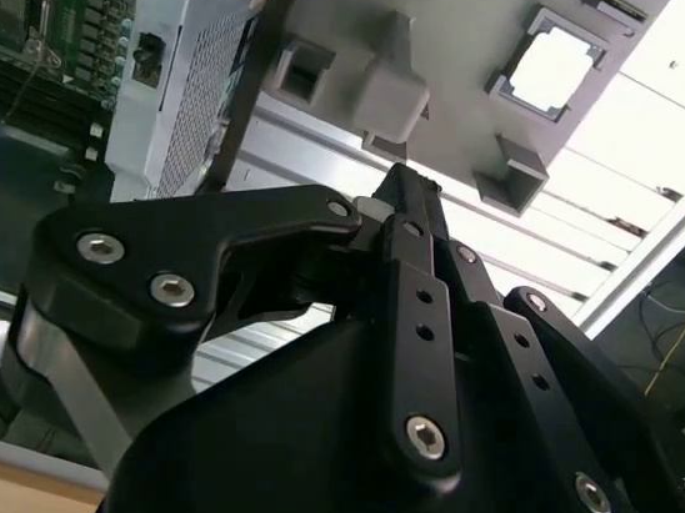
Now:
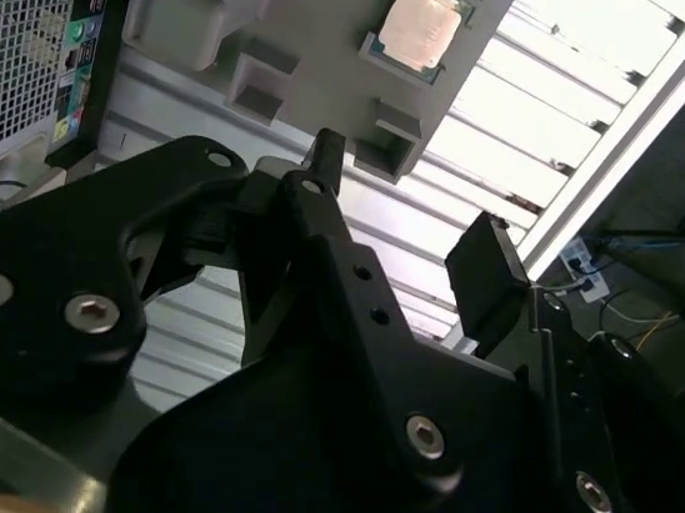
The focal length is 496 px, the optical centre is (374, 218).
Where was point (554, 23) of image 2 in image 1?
[672, 59]
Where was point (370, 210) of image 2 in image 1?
[479, 235]
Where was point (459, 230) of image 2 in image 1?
[562, 252]
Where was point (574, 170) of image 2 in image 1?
[680, 196]
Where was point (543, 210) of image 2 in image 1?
[646, 233]
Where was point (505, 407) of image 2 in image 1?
on the gripper
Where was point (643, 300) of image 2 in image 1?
[684, 291]
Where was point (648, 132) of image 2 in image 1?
out of view
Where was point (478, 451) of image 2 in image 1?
on the gripper
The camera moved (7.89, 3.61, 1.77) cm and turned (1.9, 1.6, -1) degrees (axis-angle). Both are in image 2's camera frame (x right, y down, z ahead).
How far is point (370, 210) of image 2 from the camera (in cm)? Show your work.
Same point in image 1: (479, 235)
Lens distortion: small
Without the rotation = (479, 235) rotated by (-1.9, -1.6, 1) degrees = (464, 253)
Shift in x = 464 - 370 = 94 px
Pixels from centre = 464 - 374 = 90 px
Depth = (focal length · move right - pixels from centre · move ahead) / shift = (496 · 7.89 - 90 · 1.77) / 94 = (3913.44 - 159.3) / 94 = 3754.14 / 94 = 39.9 cm
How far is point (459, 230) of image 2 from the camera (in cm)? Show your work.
Same point in image 1: (562, 252)
Lens distortion: small
Without the rotation = (562, 252) rotated by (-1.9, -1.6, 1) degrees = (546, 271)
Shift in x = 546 - 459 = 87 px
Pixels from centre = 546 - 374 = 172 px
Depth = (focal length · move right - pixels from centre · move ahead) / shift = (496 · 7.89 - 172 · 1.77) / 87 = (3913.44 - 304.44) / 87 = 3609 / 87 = 41.5 cm
